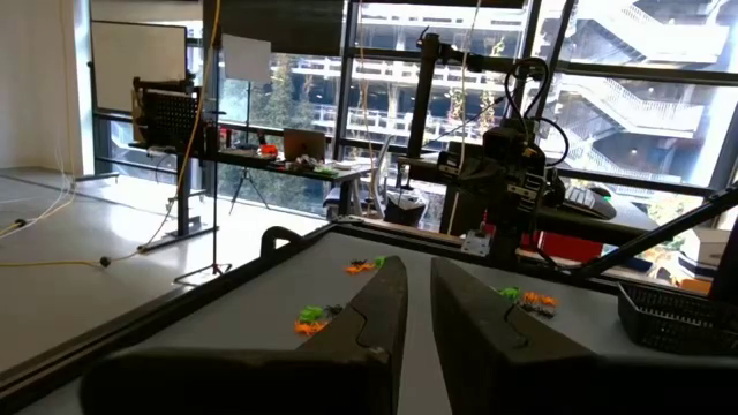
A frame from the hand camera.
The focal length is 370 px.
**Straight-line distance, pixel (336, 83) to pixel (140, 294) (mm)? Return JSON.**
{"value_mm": 2302}

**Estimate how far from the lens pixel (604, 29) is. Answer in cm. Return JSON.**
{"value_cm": 282.2}

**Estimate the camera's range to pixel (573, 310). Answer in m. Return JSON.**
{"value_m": 0.586}

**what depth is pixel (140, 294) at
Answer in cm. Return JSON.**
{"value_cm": 197.4}

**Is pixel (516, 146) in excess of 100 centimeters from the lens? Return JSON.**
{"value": false}

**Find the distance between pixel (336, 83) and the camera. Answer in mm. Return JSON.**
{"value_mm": 3362}

